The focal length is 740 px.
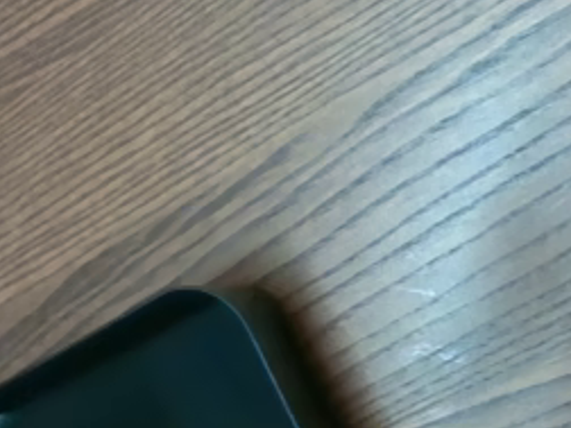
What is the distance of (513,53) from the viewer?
25.6 cm

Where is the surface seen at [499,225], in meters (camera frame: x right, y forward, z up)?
(0.079, 0.262, -0.004)

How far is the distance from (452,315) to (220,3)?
152 mm

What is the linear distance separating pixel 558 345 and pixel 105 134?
0.20 metres

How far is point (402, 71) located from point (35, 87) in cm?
16.4

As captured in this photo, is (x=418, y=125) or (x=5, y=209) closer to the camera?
(x=418, y=125)

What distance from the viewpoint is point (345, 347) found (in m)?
0.29

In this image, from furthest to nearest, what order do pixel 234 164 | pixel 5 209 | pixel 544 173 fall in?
1. pixel 5 209
2. pixel 234 164
3. pixel 544 173

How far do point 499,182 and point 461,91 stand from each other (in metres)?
0.04

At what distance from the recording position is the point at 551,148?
0.25m

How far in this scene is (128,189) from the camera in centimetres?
32.4

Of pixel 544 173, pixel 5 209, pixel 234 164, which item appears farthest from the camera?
pixel 5 209

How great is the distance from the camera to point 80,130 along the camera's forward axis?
1.084ft

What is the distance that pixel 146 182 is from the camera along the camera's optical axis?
32.0cm

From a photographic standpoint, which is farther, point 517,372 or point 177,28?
point 177,28

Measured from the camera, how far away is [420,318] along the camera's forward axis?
10.88 inches

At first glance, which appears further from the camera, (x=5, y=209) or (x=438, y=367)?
(x=5, y=209)

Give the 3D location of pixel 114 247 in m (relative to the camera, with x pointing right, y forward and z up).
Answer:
(-0.072, 0.328, -0.015)

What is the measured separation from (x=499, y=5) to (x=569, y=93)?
0.04m

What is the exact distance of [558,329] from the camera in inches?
10.06

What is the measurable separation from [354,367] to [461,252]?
0.209 feet

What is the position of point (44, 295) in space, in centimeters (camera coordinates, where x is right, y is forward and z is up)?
(-10.6, 34.5, -3.7)

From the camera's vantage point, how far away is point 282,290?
29.9 centimetres
